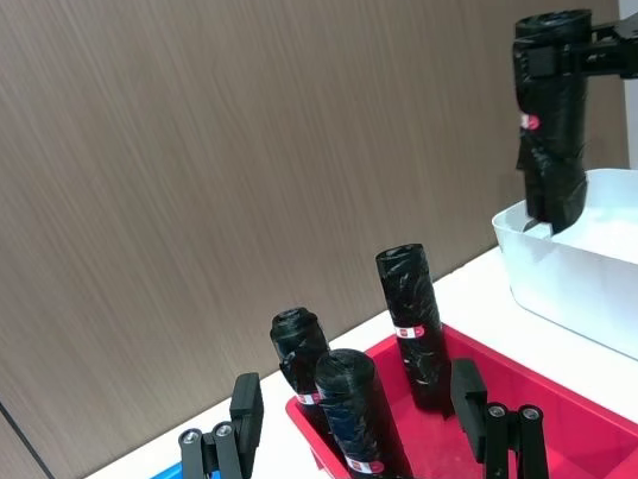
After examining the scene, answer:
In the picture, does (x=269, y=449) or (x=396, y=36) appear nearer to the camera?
(x=269, y=449)

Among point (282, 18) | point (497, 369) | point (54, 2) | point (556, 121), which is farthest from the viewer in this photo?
point (282, 18)

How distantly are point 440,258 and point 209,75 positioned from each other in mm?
405

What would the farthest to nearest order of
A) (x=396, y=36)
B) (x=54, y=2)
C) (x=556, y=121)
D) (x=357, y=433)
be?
(x=396, y=36) > (x=54, y=2) > (x=556, y=121) > (x=357, y=433)

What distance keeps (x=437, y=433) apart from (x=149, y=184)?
377mm

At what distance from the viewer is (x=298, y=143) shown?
0.556 metres

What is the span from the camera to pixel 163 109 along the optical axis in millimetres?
485

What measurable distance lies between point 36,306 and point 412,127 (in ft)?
1.575

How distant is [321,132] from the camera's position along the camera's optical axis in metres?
0.565

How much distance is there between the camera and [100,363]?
1.666 feet

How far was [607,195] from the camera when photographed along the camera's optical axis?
590mm

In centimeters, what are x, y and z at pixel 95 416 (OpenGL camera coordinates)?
(-24.1, -19.1, -51.6)

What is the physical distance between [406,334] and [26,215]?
1.237 ft

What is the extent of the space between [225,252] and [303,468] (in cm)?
24.3

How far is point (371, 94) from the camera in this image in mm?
581

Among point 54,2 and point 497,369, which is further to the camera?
point 54,2

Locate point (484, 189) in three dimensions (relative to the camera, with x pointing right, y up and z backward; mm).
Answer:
(249, 75, -692)

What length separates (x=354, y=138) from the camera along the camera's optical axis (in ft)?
1.918

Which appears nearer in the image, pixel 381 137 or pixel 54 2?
pixel 54 2

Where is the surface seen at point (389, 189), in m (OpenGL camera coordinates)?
(0.094, 0.067, -0.622)

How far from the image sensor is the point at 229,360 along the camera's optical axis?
57.4cm

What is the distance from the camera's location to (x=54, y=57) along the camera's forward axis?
1.431 ft

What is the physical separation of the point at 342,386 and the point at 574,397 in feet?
0.590
